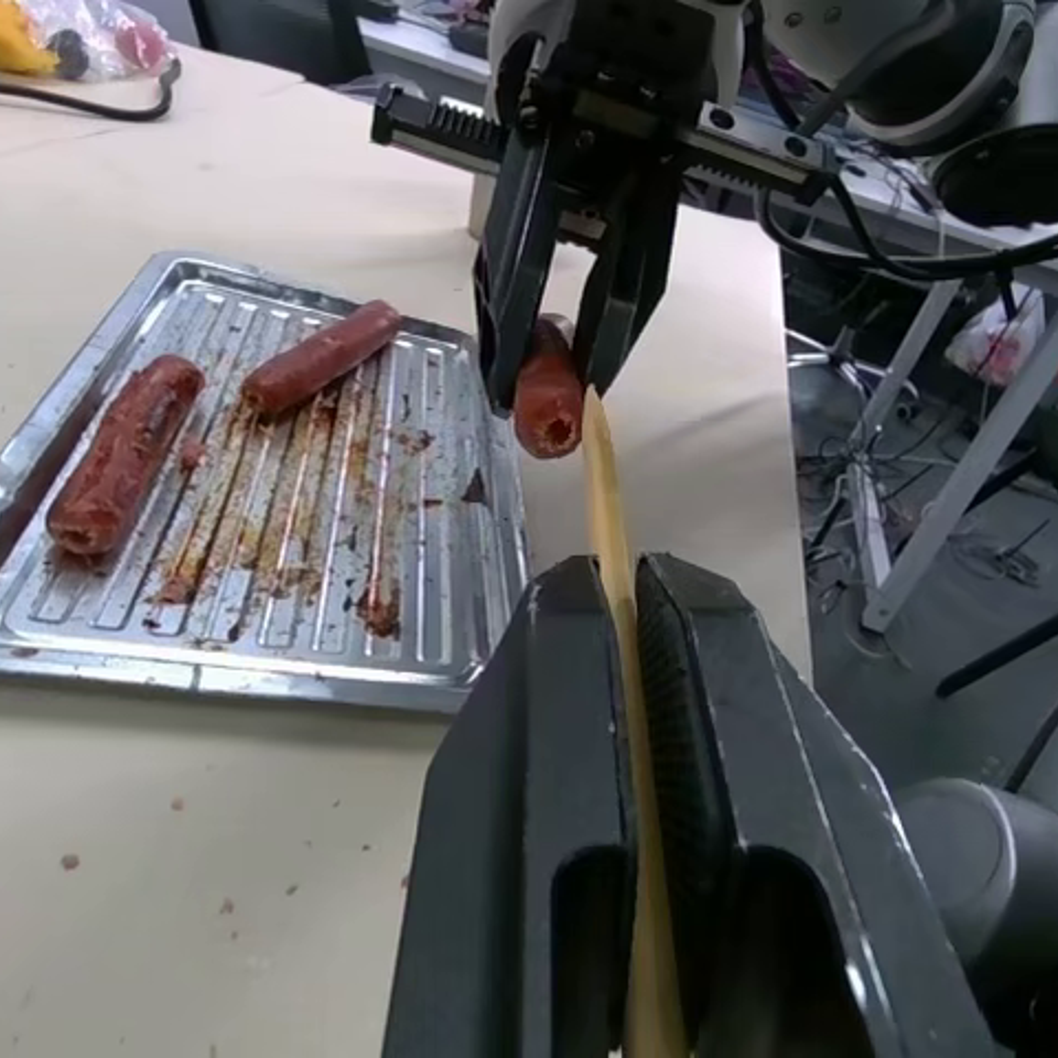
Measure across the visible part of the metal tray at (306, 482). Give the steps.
True size ≈ 14.6 cm
Edge pixels: (1, 454), (519, 503)
Size in the image = √((519 − 1)² + (503 − 454)²) = 520 px
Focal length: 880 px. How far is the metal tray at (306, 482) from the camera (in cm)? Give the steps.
Depth = focal length × true size / size in the image = 880 × 14.6 / 520 = 24.7 cm
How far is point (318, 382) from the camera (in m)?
0.300
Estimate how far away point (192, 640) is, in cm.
19.9
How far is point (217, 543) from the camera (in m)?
0.229
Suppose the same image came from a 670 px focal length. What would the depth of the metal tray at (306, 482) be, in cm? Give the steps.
Depth = focal length × true size / size in the image = 670 × 14.6 / 520 = 18.8 cm
